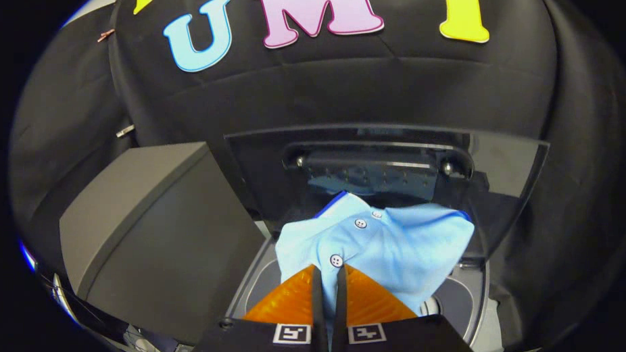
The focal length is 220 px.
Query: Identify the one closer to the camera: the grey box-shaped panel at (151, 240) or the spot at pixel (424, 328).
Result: spot at pixel (424, 328)
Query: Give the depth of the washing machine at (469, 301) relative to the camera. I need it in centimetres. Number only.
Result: 19.9
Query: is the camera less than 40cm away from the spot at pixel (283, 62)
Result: No.
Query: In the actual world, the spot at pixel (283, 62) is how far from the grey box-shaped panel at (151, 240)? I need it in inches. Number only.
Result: 25.0
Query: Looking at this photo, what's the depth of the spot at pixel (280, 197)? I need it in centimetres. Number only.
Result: 29.6
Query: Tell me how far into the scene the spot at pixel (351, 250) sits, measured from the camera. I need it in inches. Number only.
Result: 5.7
